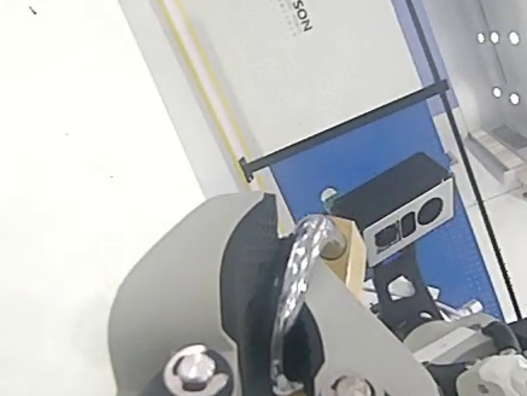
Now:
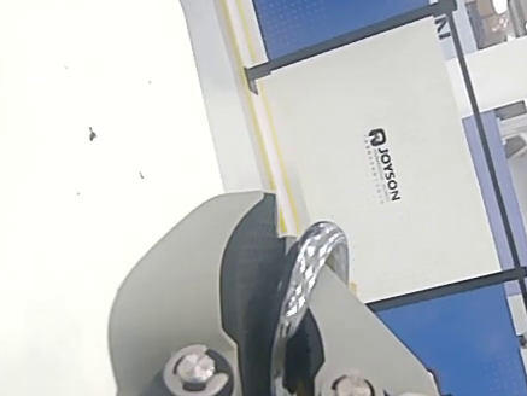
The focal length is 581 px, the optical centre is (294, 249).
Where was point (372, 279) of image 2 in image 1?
[296, 118]
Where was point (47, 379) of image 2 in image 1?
out of view
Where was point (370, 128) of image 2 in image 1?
out of view
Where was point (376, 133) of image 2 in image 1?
out of view
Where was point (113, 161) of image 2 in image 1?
out of view
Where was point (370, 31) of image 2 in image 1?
out of view
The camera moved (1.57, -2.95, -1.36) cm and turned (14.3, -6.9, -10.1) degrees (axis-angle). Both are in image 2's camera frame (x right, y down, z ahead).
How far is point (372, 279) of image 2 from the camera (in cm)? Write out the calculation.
In image 1: (296, 118)
Lens distortion: small
With the camera's turn undone = (296, 118) rotated by (-14.3, 6.9, 10.1) degrees = (375, 273)
Disparity in y = 273 - 279 = -6 px, too small to triangulate
Estimated depth ~ 313.7 cm
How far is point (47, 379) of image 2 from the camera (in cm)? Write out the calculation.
In image 1: out of view, so can't triangulate
Estimated depth ~ 34.1 cm
